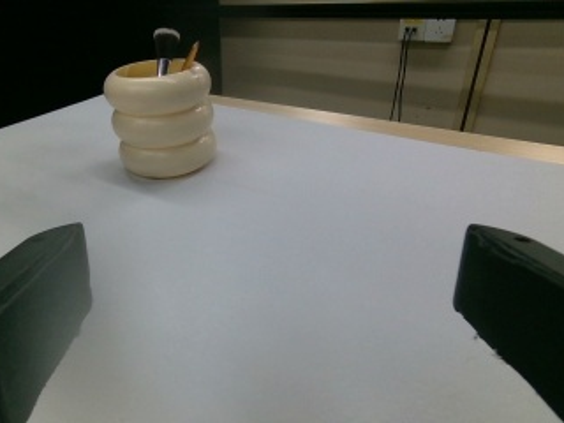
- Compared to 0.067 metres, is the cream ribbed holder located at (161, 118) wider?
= Yep
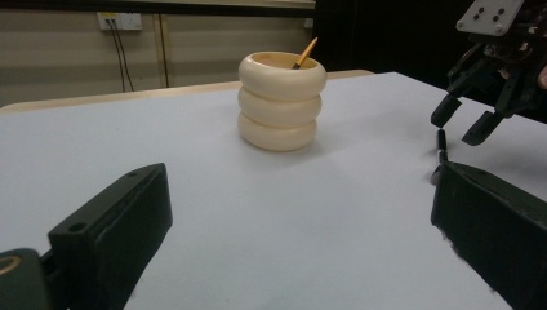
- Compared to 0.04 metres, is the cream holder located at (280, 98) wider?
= Yep
